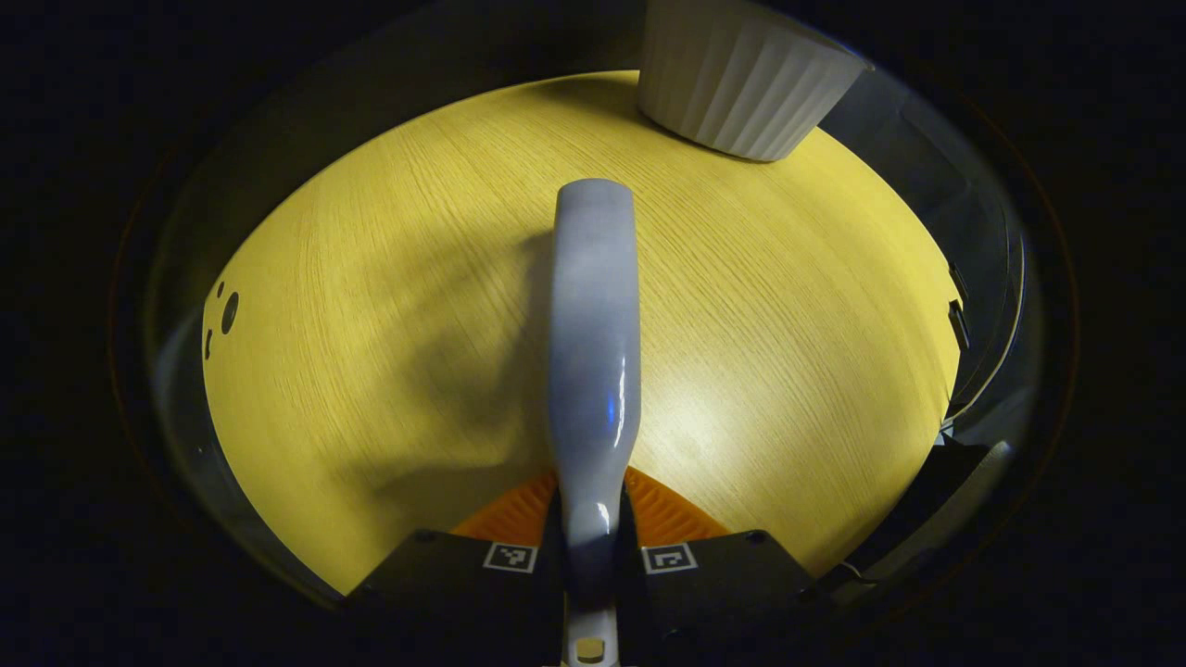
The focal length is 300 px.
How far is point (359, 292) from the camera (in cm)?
15.3
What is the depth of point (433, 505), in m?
0.125
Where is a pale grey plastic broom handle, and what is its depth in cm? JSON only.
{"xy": [595, 270], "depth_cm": 10.5}
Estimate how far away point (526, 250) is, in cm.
16.9
